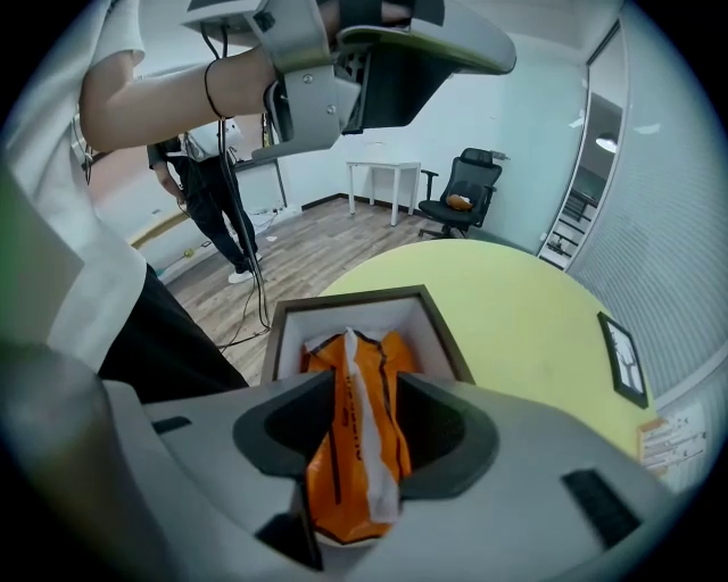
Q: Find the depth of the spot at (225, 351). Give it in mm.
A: about 884 millimetres
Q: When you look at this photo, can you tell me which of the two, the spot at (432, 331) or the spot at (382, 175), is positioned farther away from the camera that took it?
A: the spot at (382, 175)
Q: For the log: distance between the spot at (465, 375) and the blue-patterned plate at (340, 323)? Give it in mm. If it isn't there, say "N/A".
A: N/A
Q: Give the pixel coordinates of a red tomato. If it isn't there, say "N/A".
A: N/A
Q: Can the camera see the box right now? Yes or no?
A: yes
